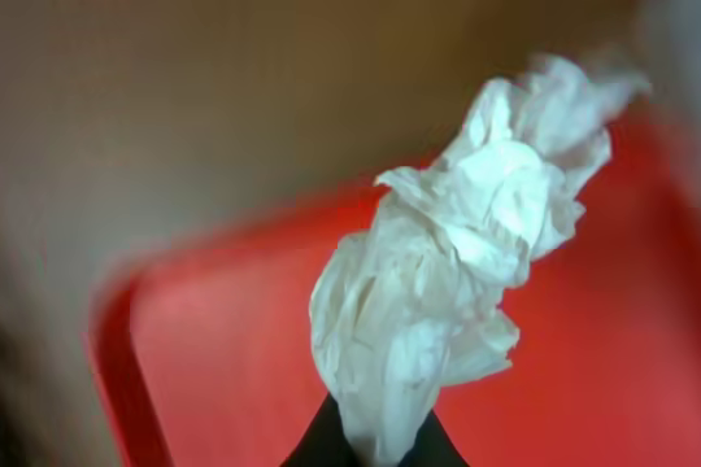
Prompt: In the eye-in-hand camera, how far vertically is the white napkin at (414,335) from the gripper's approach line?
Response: 2.0 centimetres up.

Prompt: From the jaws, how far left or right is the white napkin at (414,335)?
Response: 0.8 centimetres to the right.

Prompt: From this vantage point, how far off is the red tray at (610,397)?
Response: 18.1 centimetres.

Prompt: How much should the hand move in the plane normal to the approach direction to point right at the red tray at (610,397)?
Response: 10.2 centimetres to the right; 7.0 centimetres down.

